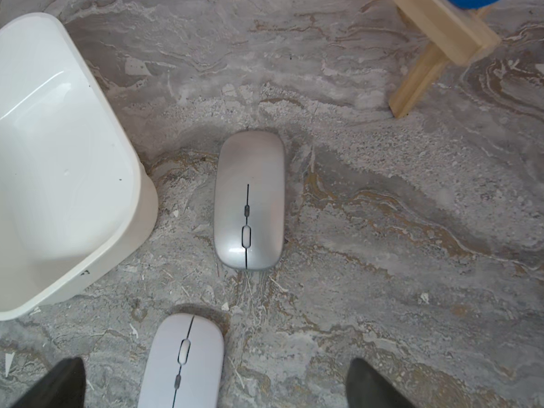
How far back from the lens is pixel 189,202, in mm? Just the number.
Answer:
272
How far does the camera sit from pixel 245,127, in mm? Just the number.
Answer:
287
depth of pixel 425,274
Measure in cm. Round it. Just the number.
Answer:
25
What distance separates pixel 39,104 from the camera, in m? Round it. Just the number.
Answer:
0.30
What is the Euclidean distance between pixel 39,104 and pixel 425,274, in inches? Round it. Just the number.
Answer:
16
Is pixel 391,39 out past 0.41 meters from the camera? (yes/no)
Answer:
no
